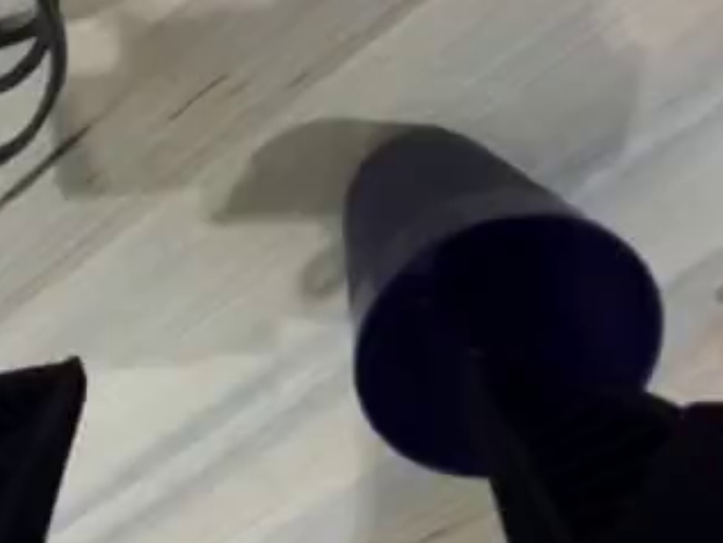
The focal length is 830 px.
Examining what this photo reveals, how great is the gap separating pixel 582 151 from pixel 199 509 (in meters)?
0.21

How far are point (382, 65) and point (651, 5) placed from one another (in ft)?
0.29

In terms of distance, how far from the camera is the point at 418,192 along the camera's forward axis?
225 millimetres

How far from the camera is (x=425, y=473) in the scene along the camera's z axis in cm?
35.4

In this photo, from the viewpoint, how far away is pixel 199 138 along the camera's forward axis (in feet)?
0.91

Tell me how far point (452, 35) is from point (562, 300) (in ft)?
0.31

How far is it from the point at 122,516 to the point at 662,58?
0.27 metres

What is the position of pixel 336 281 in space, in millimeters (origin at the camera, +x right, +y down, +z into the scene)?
(-10, 4, 309)

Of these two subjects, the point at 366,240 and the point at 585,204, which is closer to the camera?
the point at 366,240

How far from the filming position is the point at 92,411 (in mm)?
316

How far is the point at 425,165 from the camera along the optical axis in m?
0.24

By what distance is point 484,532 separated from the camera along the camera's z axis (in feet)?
1.23

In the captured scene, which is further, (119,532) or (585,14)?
(119,532)

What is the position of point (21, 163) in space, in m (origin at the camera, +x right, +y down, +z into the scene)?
(-0.114, -0.037, 0.271)

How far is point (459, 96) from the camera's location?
11.29 inches

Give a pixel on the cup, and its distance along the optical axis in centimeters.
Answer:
(502, 320), 27.1 centimeters

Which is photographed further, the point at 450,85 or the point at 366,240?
the point at 450,85

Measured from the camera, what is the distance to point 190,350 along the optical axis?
0.31 meters
